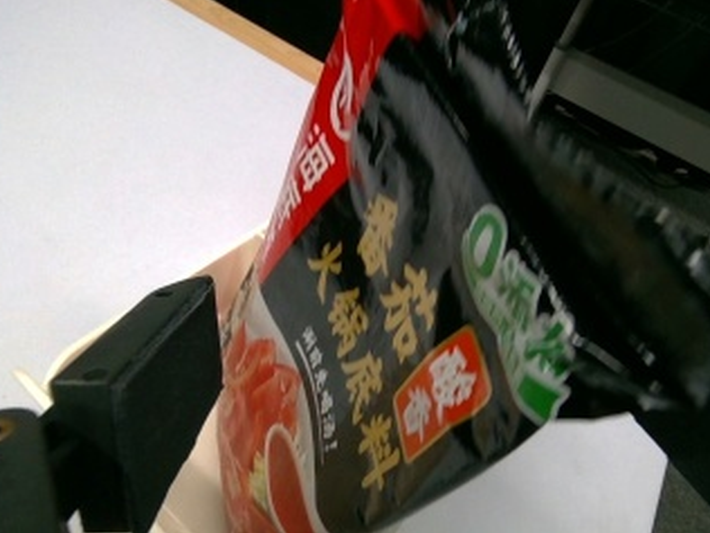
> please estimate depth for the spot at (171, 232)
~32.3cm.
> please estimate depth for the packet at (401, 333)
~11.9cm.
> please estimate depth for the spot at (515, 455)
~27.0cm.
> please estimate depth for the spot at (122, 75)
~42.0cm.
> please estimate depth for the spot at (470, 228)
~9.4cm.
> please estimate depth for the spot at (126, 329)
~7.6cm.
